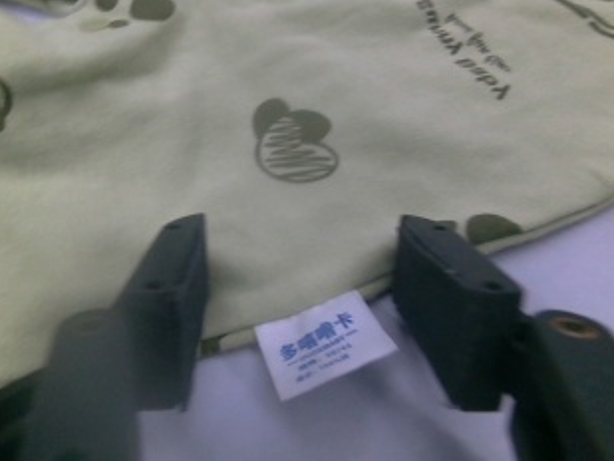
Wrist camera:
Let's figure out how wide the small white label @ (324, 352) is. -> About 1.4 cm
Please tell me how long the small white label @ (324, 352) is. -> About 2.3 cm
